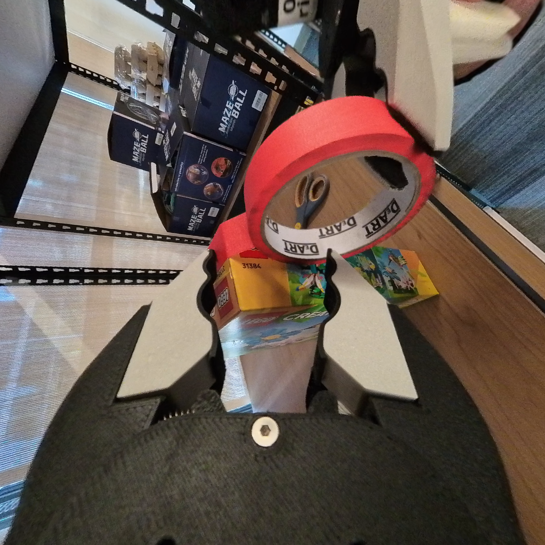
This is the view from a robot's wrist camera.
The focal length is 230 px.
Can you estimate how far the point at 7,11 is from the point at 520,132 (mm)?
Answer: 1941 mm
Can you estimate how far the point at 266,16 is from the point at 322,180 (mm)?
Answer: 293 mm
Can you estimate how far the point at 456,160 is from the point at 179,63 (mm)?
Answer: 1386 mm
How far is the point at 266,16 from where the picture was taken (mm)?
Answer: 153 mm
